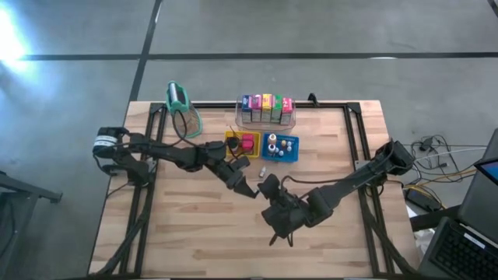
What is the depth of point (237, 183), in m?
0.765
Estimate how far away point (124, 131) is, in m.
0.697
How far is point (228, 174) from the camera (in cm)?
79.4
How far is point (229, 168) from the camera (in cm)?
80.3
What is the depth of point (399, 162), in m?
0.654
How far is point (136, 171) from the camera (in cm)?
87.4
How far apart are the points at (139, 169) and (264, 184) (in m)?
0.480
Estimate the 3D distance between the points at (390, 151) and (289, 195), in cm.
30.2
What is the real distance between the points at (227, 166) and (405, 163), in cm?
50.4
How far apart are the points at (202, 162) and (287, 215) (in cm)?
30.8
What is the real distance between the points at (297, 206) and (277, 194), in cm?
9.7
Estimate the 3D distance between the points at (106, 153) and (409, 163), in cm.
81.2
